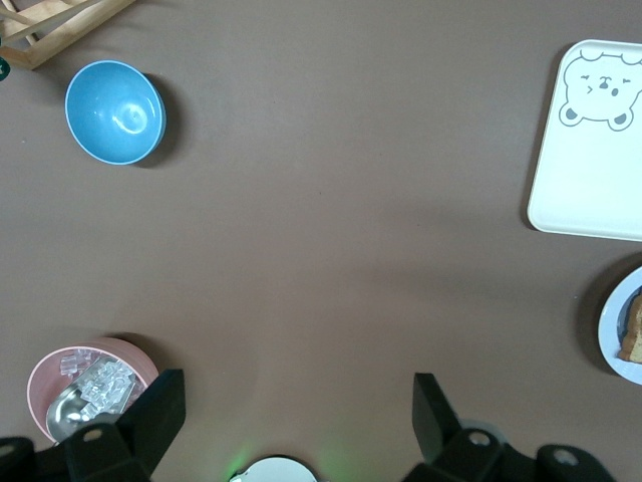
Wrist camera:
For a two-finger grasp, how wide is the blue bowl @ (x=114, y=109), in cm? Leave out the unit. -> 13.4
Quick one: depth of the blue bowl @ (x=114, y=109), in cm? Leave out the unit. -> 56.3
